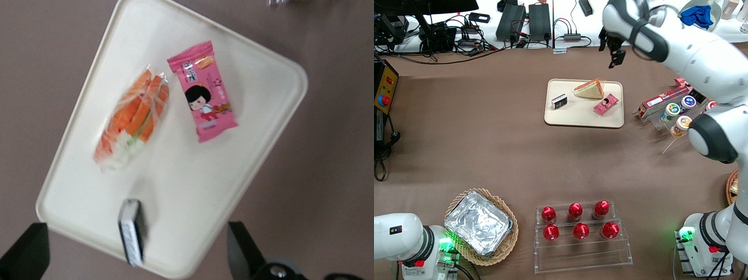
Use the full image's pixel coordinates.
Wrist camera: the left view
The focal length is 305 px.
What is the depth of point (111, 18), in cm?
37.9
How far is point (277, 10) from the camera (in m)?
0.372
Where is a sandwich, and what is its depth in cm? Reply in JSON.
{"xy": [132, 120], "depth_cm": 31.7}
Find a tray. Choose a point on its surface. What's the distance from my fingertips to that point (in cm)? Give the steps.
Where the fingertips would meet: at (140, 224), depth: about 15.5 cm
Tray: at (235, 159), depth: about 43.1 cm
Ahead = object depth - fingertip depth = 43.1 - 15.5 = 27.6 cm
Right of the fingertips: about 11.7 cm
Down from the fingertips: about 0.3 cm
Total distance = sqrt(ahead^2 + right^2 + down^2) = sqrt(27.6^2 + 11.7^2 + 0.3^2) = 30.0 cm
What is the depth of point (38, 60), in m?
0.409
